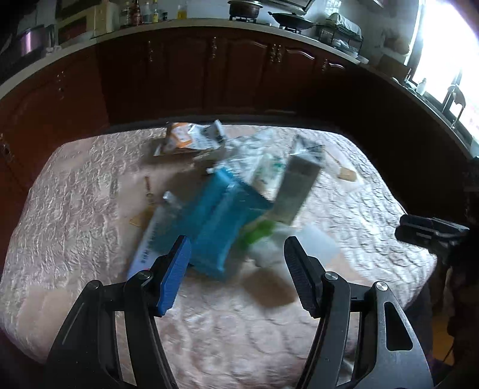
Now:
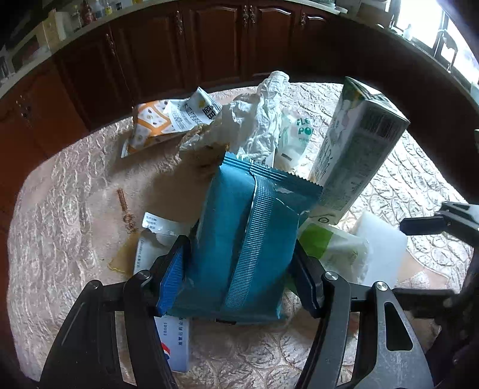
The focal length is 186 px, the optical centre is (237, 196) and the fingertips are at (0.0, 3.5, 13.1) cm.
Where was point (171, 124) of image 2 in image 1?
[192, 142]
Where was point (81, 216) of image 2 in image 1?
[113, 187]
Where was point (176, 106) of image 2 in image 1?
[198, 130]
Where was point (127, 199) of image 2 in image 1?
[151, 184]
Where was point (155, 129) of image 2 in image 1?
[182, 143]
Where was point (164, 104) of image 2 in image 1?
[190, 127]
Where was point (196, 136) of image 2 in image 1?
[206, 154]
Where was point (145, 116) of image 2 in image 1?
[176, 132]
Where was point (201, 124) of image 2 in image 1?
[212, 147]
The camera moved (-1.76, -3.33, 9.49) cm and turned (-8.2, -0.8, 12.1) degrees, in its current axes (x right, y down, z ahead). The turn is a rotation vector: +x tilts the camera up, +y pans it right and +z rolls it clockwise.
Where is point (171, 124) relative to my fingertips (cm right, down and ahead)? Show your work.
In image 1: (192, 142)
Lens distortion: too large to triangulate
Depth ~ 20.0 cm
Right of the camera ~ -7.9 cm
Down from the camera ~ -8.6 cm
Offset = (right, down, depth) - fingertips = (-7.9, -8.6, 20.0) - (0.0, 3.5, 13.1) = (-7.9, -12.1, 6.9) cm
Is that point where the fingertips would close? no
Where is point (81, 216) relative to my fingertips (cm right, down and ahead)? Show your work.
In image 1: (113, 187)
Lens distortion: too large to triangulate
Depth ~ 16.1 cm
Right of the camera ~ -18.4 cm
Down from the camera ~ 2.3 cm
Offset = (right, down, depth) - fingertips = (-18.4, 2.3, 16.1) - (0.0, 3.5, 13.1) = (-18.4, -1.2, 3.0) cm
Is that point where the fingertips would close? no
